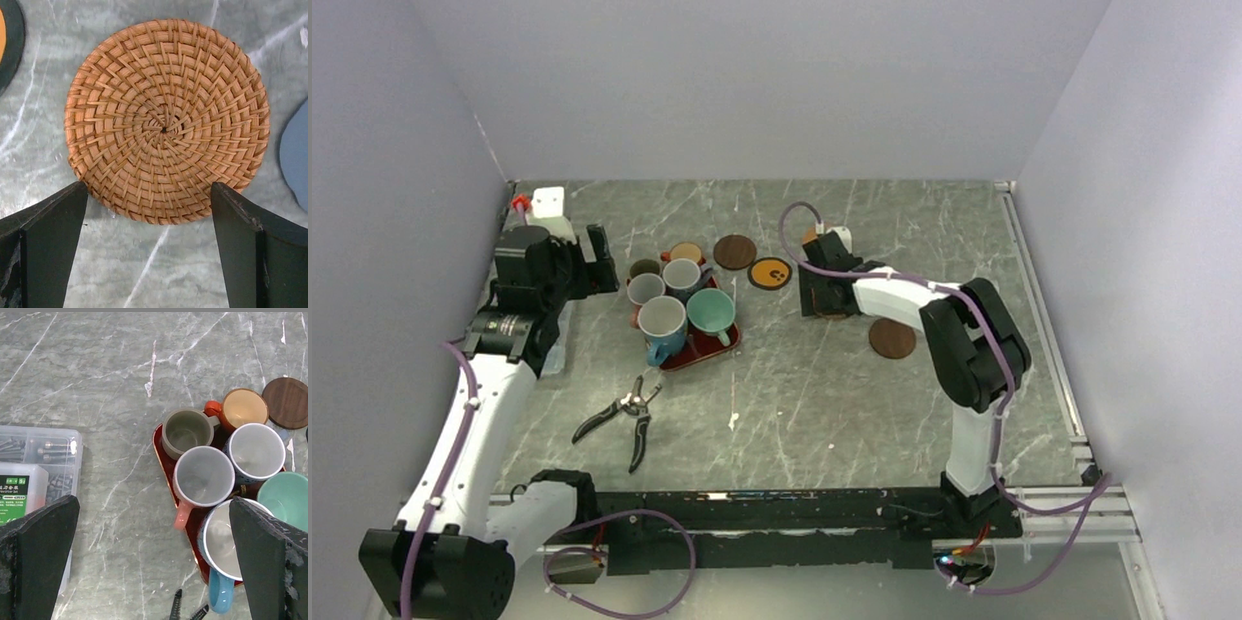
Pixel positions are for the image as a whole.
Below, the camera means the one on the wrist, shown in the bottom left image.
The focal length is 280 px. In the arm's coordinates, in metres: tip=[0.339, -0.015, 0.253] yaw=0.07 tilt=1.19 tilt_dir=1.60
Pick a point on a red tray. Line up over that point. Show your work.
Red tray: at (160, 456)
Where the gripper would land: (142, 532)
Error right in the image ≈ 0.021 m
Error up in the image ≈ 0.101 m
Image right, in the arm's axes = (cos(yaw), sin(yaw)) = (cos(0.07), sin(0.07)) = (0.998, 0.070)
Image up, in the arm's axes = (-sin(yaw), cos(yaw)) = (-0.070, 0.998)
Move = error right × image right + error up × image up = 0.021 × (0.998, 0.070) + 0.101 × (-0.070, 0.998) = (0.014, 0.102) m
Goal = tip + move = (0.339, -0.015) + (0.014, 0.102) = (0.353, 0.087) m
Length of the move = √(0.014² + 0.102²) = 0.103 m
Already lined up (within 0.02 m)? 0.103 ≥ 0.02, so no
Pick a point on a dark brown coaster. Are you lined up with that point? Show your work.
Dark brown coaster: at (289, 403)
Where the gripper would land: (142, 532)
Error right in the image ≈ 0.227 m
Error up in the image ≈ 0.204 m
Image right, in the arm's axes = (cos(yaw), sin(yaw)) = (cos(0.07), sin(0.07)) = (0.998, 0.070)
Image up, in the arm's axes = (-sin(yaw), cos(yaw)) = (-0.070, 0.998)
Move = error right × image right + error up × image up = 0.227 × (0.998, 0.070) + 0.204 × (-0.070, 0.998) = (0.212, 0.219) m
Goal = tip + move = (0.339, -0.015) + (0.212, 0.219) = (0.551, 0.204) m
Length of the move = √(0.212² + 0.219²) = 0.305 m
Lined up (within 0.02 m)? 0.305 ≥ 0.02, so no
